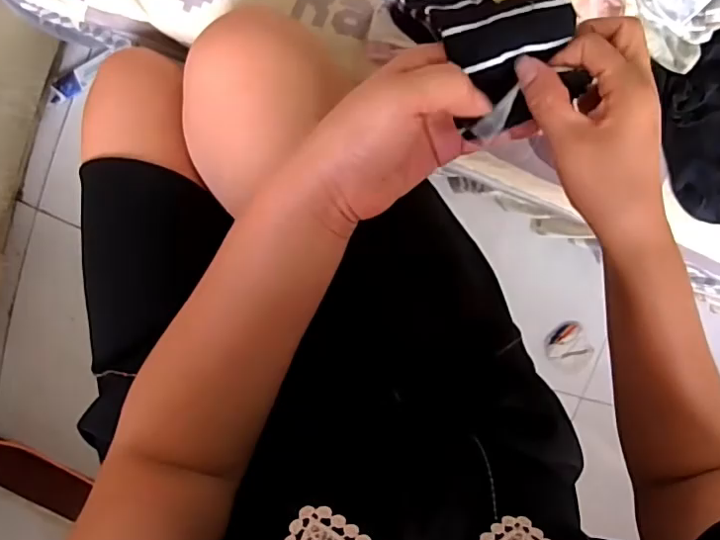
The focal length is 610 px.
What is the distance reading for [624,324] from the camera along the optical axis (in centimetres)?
34.1

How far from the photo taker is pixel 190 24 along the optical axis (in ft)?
1.57

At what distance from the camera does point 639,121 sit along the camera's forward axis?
0.28 m

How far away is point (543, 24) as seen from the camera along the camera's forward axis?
29.7 cm

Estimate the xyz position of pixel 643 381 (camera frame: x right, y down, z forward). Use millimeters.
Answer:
(174, 75, 349)

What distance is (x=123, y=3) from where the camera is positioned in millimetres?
469

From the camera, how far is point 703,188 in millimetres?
515

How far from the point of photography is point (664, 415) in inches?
13.64

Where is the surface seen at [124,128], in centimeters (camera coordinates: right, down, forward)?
(-19.0, -10.8, 45.3)

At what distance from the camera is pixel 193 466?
32.9cm

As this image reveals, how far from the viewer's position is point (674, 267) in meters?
0.31
